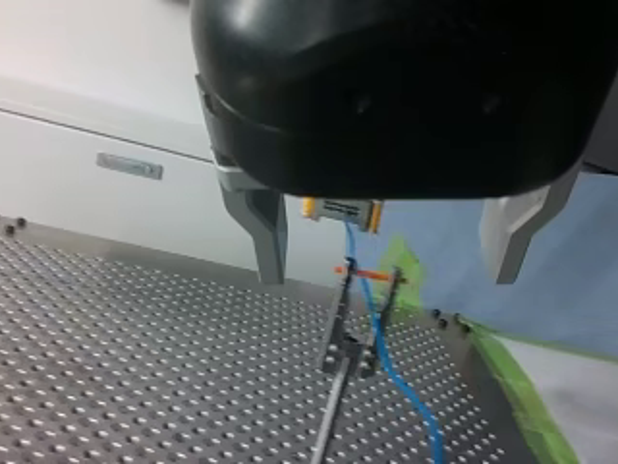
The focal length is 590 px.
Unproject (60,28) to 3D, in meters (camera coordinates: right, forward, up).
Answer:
(-0.521, 1.285, 0.428)

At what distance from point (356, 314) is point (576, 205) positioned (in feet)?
2.11

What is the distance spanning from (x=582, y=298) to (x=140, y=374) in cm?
74.3

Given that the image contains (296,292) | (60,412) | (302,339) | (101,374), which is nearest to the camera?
(60,412)

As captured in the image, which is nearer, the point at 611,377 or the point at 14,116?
the point at 611,377

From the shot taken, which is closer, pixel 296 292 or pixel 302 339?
pixel 302 339

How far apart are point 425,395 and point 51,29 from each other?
1.15m

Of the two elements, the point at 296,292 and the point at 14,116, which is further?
the point at 14,116

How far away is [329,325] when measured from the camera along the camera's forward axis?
0.31 m

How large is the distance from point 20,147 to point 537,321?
3.117 feet

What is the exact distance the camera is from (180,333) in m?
0.53

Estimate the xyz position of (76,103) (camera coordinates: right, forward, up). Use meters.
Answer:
(-0.476, 1.245, 0.263)

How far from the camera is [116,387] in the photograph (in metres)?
0.43

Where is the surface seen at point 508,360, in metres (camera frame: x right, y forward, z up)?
(0.227, 0.653, -0.146)

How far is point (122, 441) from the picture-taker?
37.9 centimetres

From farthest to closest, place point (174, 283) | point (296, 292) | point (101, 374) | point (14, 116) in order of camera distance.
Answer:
point (14, 116), point (296, 292), point (174, 283), point (101, 374)

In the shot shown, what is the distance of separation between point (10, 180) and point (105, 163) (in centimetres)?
17.6

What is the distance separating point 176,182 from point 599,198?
2.681 feet

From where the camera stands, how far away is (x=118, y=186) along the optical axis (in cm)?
113.4

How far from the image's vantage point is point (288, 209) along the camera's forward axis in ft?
3.76

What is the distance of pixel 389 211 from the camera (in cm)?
107.7

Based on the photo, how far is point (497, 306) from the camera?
915mm

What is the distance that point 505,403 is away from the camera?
55.3 cm
